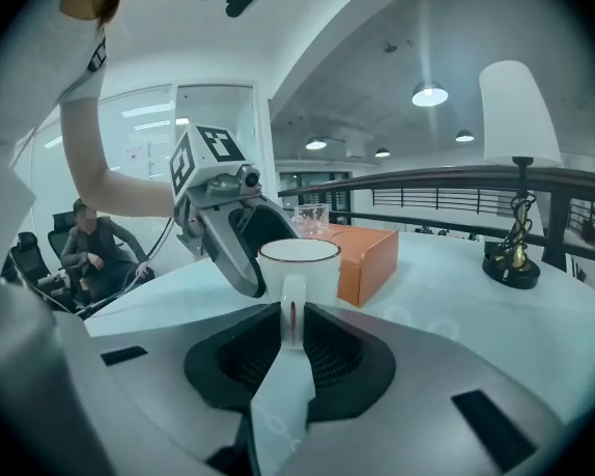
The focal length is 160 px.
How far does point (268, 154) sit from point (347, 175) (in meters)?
5.39

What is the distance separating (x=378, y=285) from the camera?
0.23 meters

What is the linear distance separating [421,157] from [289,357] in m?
6.32

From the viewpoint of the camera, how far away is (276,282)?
118mm

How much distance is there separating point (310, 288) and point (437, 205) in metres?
6.29

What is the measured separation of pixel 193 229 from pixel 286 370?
0.18m

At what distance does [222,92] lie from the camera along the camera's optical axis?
4.266ft

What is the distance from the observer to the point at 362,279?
0.19 meters

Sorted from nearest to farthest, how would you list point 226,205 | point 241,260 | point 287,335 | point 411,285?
point 287,335 → point 241,260 → point 226,205 → point 411,285

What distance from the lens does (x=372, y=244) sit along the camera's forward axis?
0.790 feet

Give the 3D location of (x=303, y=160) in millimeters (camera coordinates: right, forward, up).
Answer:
(184, 4551, 2425)

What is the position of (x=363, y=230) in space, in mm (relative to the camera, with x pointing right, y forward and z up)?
(137, 311, 14)

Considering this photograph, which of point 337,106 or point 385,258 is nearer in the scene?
point 385,258

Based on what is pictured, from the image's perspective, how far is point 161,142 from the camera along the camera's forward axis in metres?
1.09

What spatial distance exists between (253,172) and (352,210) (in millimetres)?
6750

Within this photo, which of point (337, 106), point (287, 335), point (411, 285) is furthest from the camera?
point (337, 106)

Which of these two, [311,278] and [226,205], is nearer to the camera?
[311,278]

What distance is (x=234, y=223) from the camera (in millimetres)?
149

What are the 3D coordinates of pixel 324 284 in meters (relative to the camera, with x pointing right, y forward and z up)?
(0.021, 0.118, -0.036)

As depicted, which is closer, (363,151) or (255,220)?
(255,220)

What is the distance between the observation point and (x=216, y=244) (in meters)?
0.13

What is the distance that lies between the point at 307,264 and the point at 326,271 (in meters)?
0.02

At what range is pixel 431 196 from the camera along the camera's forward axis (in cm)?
428.9
